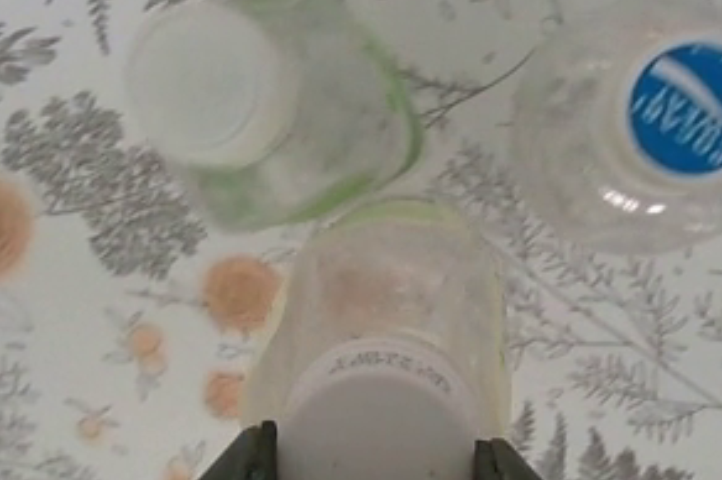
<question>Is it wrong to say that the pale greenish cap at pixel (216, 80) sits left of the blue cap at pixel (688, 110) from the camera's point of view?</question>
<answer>no</answer>
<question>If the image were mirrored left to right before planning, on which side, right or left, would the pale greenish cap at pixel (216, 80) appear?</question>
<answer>right</answer>
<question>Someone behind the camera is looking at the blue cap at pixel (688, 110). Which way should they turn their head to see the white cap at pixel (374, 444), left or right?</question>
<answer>left</answer>
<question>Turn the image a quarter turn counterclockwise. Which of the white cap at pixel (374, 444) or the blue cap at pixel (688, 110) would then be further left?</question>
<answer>the blue cap</answer>
